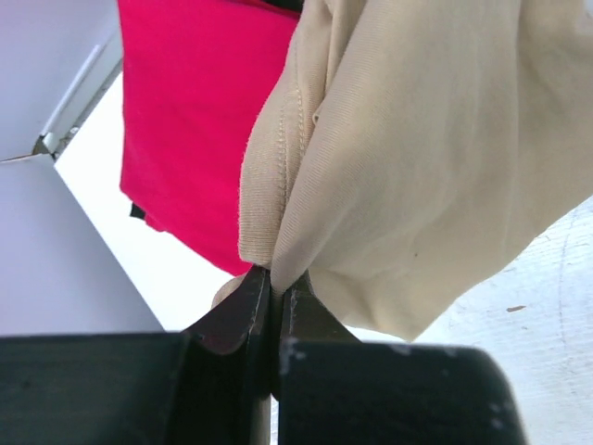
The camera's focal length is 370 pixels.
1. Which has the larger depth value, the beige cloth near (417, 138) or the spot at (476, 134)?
The spot at (476, 134) is the more distant one.
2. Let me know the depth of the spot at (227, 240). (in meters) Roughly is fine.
0.30 m or so.
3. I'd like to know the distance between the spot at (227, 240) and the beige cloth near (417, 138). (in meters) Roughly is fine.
Around 0.20 m.
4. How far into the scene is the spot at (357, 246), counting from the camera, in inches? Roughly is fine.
6 in.
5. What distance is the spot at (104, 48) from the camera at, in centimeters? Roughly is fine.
Roughly 36 cm.
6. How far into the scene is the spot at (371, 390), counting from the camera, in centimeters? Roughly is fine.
The camera is 3 cm from the spot at (371, 390).
